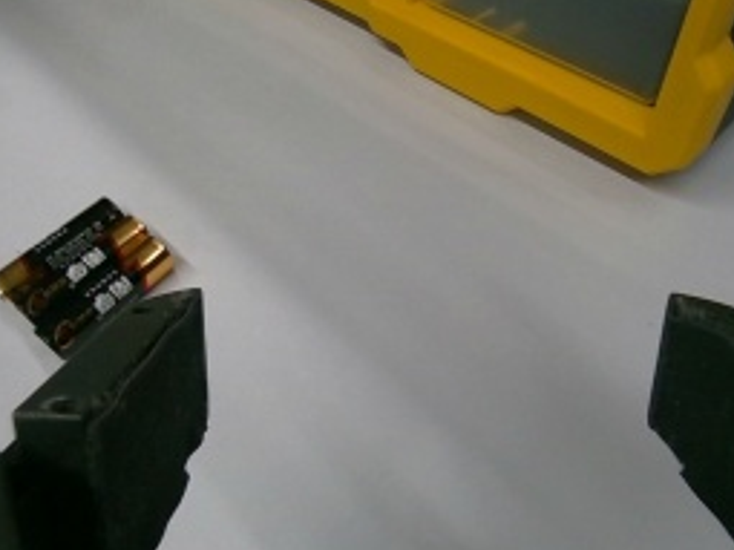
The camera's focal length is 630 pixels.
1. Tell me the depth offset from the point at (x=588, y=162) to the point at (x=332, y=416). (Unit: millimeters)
-53 millimetres.
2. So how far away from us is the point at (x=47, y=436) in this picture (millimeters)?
64 millimetres.
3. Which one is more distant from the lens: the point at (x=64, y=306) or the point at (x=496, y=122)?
The point at (x=496, y=122).
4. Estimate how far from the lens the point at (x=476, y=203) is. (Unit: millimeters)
230 millimetres.
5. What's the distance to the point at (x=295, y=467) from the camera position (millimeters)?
177 millimetres.
